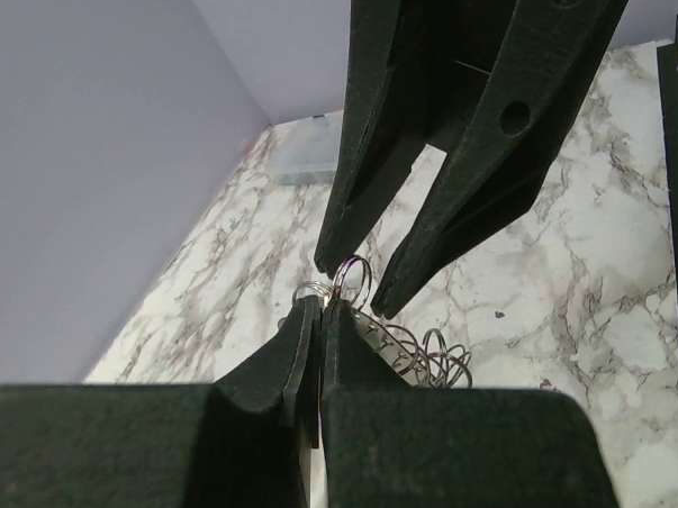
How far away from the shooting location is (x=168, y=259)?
2.541 feet

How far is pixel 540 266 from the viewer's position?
430mm

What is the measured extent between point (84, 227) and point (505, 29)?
0.681 m

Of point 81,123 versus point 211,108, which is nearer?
point 81,123

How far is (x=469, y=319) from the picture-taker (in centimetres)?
42.7

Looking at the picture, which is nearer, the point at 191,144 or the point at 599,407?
the point at 599,407

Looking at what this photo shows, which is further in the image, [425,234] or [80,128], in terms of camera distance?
[80,128]

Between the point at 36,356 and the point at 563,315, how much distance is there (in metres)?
0.659

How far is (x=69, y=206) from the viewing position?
640 millimetres

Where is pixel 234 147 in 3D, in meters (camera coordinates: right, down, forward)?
(-0.216, -0.220, 0.913)

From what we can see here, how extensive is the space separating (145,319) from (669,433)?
0.650 meters

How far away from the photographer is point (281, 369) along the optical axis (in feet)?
0.287

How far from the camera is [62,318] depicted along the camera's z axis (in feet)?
2.079

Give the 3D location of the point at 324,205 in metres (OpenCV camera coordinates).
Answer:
(-0.022, -0.074, 0.668)

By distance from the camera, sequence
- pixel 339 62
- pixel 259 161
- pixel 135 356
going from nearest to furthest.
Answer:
pixel 135 356
pixel 339 62
pixel 259 161

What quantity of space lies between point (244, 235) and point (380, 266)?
276 millimetres

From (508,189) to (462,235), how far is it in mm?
23

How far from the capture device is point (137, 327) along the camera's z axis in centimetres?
67.4

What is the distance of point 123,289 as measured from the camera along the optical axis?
710mm

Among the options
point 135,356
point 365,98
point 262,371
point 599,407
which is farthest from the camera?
point 135,356

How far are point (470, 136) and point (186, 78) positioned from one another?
0.805m

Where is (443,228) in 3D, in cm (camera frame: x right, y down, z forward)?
(3.6, -0.9, 15.2)

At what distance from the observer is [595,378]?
0.342m
